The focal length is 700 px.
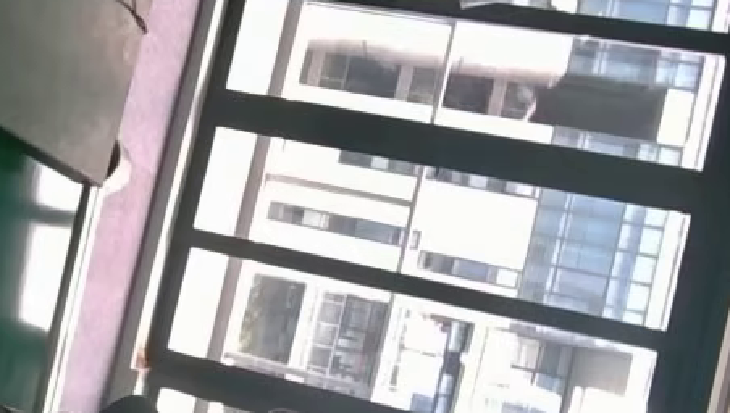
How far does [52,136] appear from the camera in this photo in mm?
644

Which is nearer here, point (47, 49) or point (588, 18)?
point (47, 49)

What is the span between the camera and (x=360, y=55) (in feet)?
9.444

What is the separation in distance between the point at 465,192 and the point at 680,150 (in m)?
0.731

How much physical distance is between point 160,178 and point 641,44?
6.087ft

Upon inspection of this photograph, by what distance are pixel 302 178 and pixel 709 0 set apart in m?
1.570

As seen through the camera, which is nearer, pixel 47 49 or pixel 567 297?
pixel 47 49

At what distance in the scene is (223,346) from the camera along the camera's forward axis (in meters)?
2.641

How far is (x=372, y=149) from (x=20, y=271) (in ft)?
7.085

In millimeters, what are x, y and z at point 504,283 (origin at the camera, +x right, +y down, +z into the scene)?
(490, 283, 2625)

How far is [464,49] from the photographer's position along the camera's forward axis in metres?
2.846

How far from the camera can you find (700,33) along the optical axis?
2.781 metres

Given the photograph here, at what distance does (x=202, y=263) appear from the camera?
2729mm

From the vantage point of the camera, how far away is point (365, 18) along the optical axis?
9.564 ft

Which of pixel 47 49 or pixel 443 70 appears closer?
pixel 47 49

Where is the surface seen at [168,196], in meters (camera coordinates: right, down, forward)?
(-0.790, -0.045, 2.739)

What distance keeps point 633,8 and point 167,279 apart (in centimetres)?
201.7

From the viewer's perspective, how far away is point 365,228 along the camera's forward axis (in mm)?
2715

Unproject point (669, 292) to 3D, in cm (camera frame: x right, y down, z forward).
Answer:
(102.1, 30.5, 257.6)

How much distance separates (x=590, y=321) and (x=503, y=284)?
1.032ft

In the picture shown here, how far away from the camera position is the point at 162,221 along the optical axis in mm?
2714
